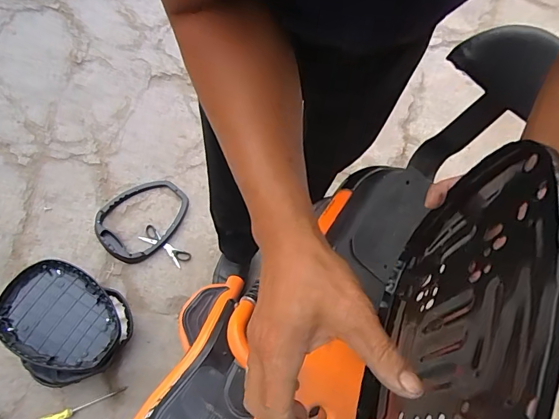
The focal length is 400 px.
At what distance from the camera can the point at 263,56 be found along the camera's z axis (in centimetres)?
33.6

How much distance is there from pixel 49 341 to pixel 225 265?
1.651 ft

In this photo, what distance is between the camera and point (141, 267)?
1121mm

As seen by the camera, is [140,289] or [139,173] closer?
[140,289]

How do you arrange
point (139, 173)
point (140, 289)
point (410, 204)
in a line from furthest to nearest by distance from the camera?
point (139, 173) > point (140, 289) > point (410, 204)

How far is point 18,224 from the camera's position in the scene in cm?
112.1

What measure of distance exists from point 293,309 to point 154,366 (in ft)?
3.042

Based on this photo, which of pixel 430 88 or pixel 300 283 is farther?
pixel 430 88

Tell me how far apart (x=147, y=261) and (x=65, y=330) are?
0.986 ft

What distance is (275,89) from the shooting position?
13.15 inches

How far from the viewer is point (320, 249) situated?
0.943 ft

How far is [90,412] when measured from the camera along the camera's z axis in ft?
3.082

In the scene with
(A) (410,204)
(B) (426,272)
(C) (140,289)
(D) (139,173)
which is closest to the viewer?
(B) (426,272)

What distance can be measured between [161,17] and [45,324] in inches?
47.86

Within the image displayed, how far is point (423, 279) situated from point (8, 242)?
1.178m

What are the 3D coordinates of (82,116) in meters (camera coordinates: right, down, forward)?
(-0.675, -0.316, 1.307)

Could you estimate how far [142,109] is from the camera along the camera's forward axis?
1.377 m

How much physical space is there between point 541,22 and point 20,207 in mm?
2206

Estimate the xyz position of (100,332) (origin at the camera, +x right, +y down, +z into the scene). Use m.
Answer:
(-0.451, 0.311, 0.932)

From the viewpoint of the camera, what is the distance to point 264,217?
0.318 meters

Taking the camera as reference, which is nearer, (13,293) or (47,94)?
(13,293)

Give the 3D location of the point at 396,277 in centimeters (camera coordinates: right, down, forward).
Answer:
(12.0, 7.3, 43.3)

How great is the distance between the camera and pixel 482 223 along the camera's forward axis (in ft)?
1.077
